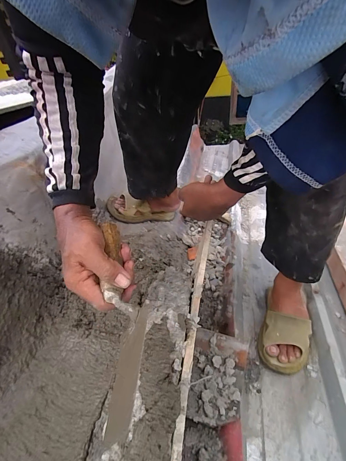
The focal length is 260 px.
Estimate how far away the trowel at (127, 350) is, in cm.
31.9
